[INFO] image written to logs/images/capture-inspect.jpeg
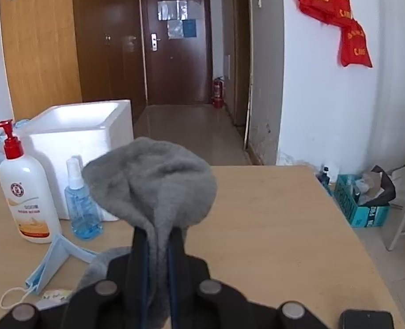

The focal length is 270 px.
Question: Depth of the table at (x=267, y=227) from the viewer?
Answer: about 423 millimeters

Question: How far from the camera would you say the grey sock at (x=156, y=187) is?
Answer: about 127 millimeters

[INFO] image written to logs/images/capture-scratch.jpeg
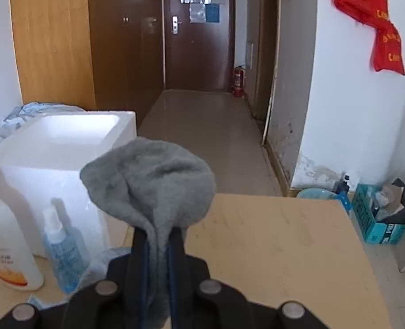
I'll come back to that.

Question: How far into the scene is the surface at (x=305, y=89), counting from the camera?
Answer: about 1469 millimeters

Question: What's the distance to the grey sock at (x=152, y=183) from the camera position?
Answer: about 129 millimeters

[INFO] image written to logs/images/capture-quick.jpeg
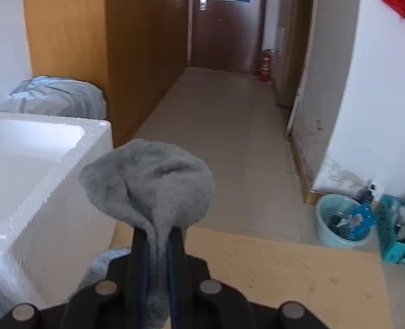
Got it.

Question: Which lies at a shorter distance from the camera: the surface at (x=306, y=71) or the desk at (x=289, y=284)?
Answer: the desk at (x=289, y=284)

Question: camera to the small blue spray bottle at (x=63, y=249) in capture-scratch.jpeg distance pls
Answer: about 260 millimeters

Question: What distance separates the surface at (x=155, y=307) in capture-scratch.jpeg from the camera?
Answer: about 99 millimeters

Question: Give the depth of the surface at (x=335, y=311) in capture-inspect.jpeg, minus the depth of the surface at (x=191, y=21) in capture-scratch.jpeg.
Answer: -3237 millimeters

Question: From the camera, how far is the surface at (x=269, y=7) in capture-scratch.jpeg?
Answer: about 2396 millimeters

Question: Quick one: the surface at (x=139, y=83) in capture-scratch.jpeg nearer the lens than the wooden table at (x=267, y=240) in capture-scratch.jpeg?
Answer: no

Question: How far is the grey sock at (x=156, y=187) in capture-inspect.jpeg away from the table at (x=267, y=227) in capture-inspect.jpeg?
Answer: about 334 millimeters

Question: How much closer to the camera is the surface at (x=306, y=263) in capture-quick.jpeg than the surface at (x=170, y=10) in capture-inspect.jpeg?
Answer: 3176 millimeters

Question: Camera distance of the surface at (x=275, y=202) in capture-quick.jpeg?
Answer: about 1586 millimeters

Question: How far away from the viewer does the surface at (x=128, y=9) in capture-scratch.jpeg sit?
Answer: about 1970 millimeters

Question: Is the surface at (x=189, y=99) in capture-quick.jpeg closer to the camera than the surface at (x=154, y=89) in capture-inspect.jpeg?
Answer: yes

